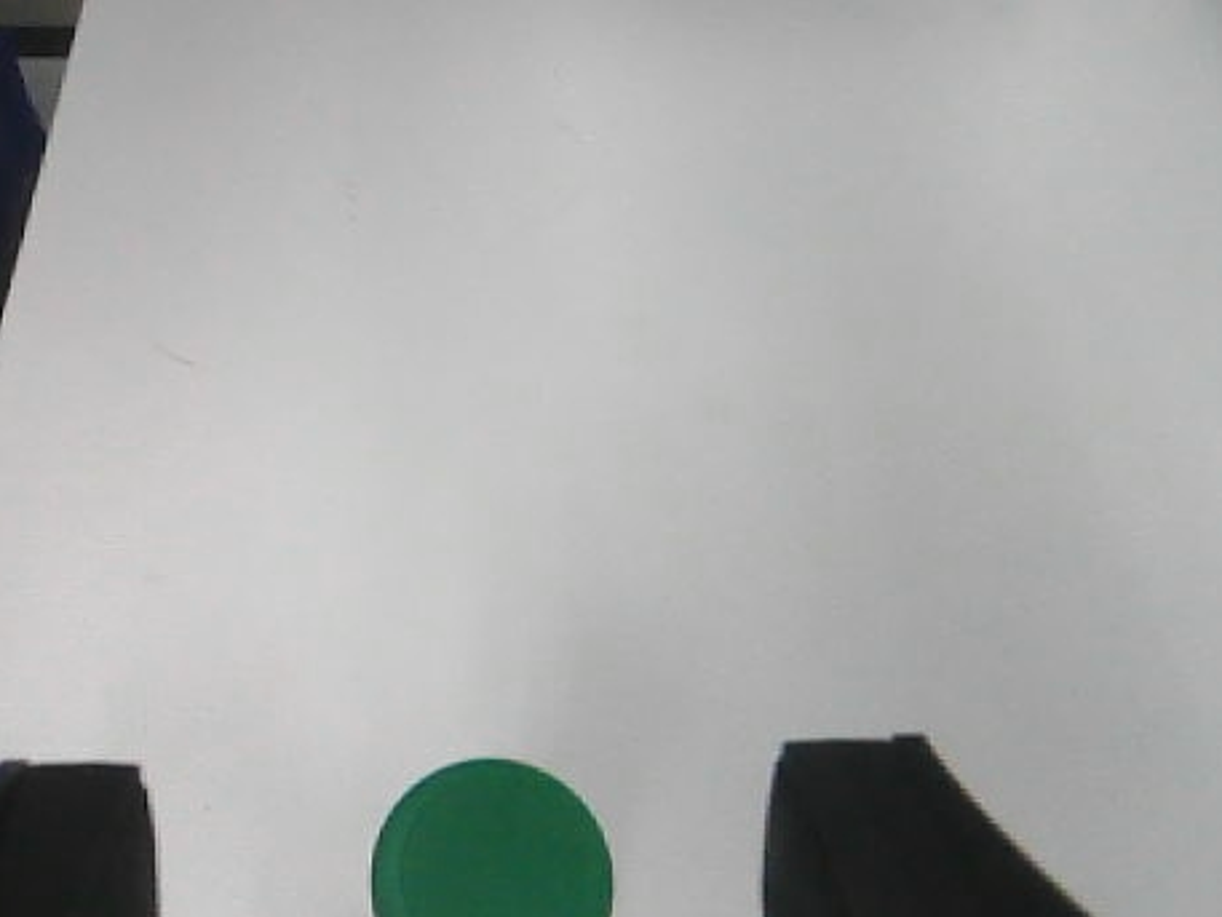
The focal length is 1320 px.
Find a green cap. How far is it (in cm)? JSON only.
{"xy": [493, 875], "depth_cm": 20.9}
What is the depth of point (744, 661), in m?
0.316
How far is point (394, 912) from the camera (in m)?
0.207
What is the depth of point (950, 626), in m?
0.321
